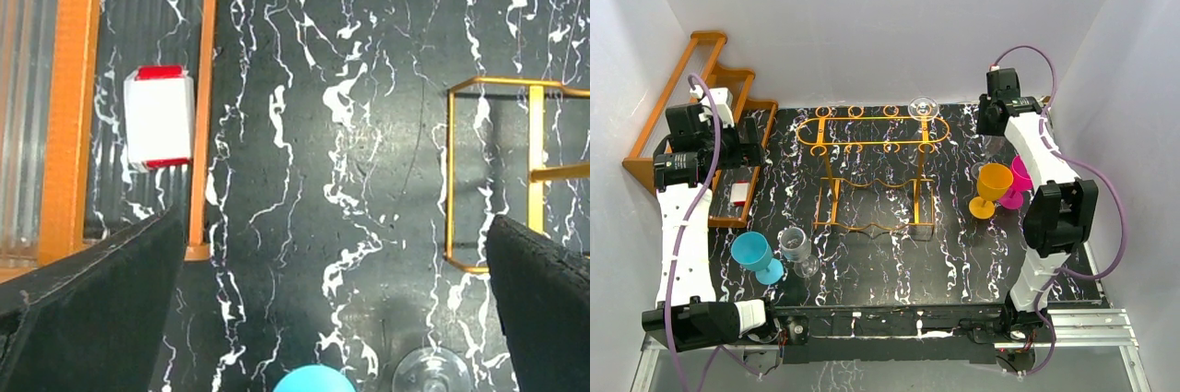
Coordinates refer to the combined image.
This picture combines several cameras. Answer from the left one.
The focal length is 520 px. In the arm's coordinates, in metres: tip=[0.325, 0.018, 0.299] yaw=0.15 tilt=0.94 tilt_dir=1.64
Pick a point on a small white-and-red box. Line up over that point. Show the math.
Small white-and-red box: at (158, 118)
Where the gripper would land: (301, 203)
Gap right in the image ≈ -0.113 m
Gap up in the image ≈ 0.067 m
Image right, in the arm's axes = (cos(yaw), sin(yaw)) = (cos(0.15), sin(0.15)) = (0.989, 0.149)
Image up, in the arm's axes = (-sin(yaw), cos(yaw)) = (-0.149, 0.989)
Move = gap right × image right + gap up × image up = -0.113 × (0.989, 0.149) + 0.067 × (-0.149, 0.989) = (-0.122, 0.049) m
Target = tip + move = (0.325, 0.018) + (-0.122, 0.049) = (0.203, 0.067) m
Distance to move = √((-0.122)² + 0.049²) = 0.131 m
Lined up before moving (within 0.02 m)? 0.131 ≥ 0.02, so no
